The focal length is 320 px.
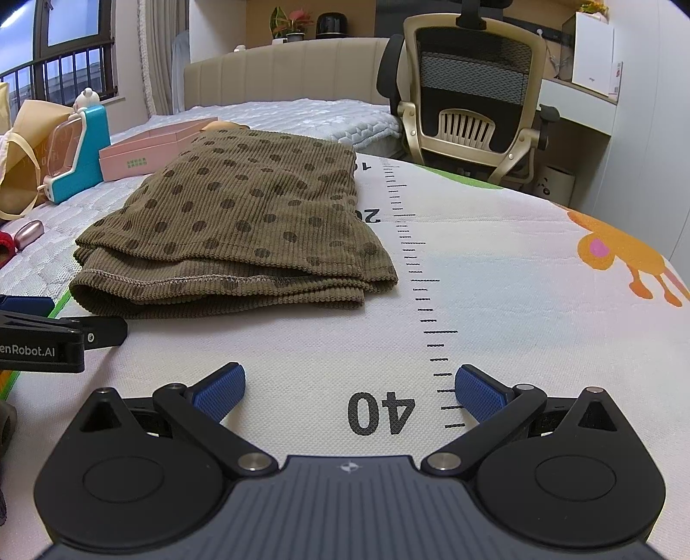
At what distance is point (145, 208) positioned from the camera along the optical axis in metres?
0.188

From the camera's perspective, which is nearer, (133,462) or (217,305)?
(133,462)

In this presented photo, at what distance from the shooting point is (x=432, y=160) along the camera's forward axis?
1.002m

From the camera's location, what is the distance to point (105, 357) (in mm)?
149

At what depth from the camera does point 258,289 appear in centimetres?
17.4

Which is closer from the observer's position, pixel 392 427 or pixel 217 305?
pixel 392 427

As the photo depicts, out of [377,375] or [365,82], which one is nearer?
[377,375]

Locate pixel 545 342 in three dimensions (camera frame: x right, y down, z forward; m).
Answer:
(0.119, 0.030, 0.167)

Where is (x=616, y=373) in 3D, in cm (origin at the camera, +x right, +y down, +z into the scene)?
(16.6, 5.1, 14.4)

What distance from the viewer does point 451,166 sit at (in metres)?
0.978

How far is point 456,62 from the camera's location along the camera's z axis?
30.75 inches

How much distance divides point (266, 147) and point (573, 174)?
5.819ft

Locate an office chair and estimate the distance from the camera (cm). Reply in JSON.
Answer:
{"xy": [470, 99], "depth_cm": 84.7}

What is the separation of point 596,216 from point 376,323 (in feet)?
4.808

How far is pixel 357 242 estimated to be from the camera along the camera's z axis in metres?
0.205

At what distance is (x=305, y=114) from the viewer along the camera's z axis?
0.901 meters

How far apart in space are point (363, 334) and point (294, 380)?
46mm

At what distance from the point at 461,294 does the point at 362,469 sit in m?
0.167
